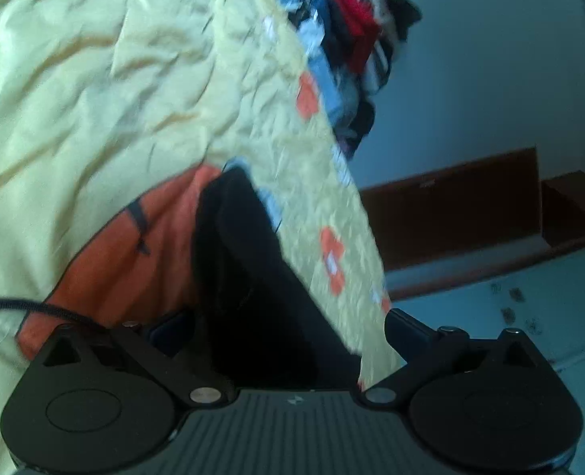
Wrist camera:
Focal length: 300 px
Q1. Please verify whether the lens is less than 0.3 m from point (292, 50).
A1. Nope

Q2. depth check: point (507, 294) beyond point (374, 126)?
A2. Nope

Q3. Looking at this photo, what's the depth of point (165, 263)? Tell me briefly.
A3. Roughly 0.14 m.

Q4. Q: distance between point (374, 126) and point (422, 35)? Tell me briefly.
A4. It comes to 0.92 m.

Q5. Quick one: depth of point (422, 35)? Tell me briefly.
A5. 1.82 m or so.

